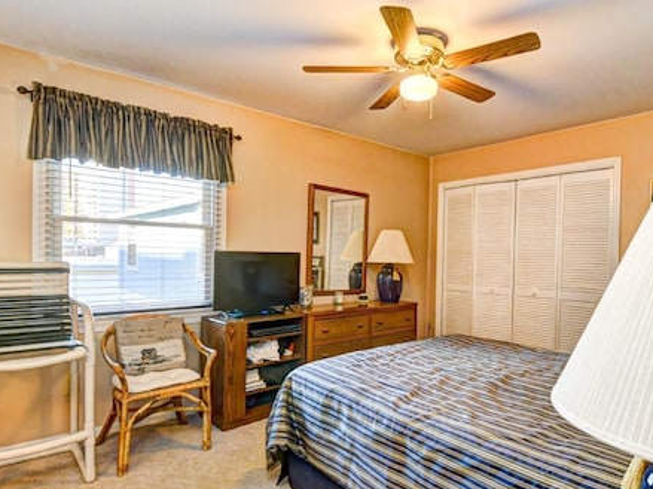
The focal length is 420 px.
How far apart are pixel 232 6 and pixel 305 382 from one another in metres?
1.99

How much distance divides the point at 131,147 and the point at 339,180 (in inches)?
76.4

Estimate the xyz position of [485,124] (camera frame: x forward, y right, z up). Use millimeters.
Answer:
(3818, 1506, 1130)

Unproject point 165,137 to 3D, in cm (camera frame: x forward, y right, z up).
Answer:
(331, -117, 79)

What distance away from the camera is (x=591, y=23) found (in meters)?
2.12

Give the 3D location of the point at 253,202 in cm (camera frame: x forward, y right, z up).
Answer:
(380, -62, 36)

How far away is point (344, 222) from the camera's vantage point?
442 cm

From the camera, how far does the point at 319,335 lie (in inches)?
144

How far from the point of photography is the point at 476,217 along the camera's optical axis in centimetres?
461

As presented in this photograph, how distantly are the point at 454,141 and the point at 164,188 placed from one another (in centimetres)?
293

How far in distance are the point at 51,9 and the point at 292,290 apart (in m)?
2.40

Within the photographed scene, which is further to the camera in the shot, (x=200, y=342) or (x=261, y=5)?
(x=200, y=342)

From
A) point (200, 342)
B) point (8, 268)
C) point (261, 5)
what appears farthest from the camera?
point (200, 342)

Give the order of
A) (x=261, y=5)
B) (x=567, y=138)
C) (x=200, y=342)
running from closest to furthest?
(x=261, y=5) → (x=200, y=342) → (x=567, y=138)

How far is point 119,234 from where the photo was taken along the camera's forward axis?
10.6 feet

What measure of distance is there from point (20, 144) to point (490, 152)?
4.08 m

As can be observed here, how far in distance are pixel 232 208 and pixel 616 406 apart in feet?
11.3

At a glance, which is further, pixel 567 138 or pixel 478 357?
pixel 567 138

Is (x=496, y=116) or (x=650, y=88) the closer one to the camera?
(x=650, y=88)

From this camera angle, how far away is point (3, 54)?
2863mm

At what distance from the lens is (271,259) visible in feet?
12.0

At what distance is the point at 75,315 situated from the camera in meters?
3.01

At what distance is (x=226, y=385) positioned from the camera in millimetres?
3191
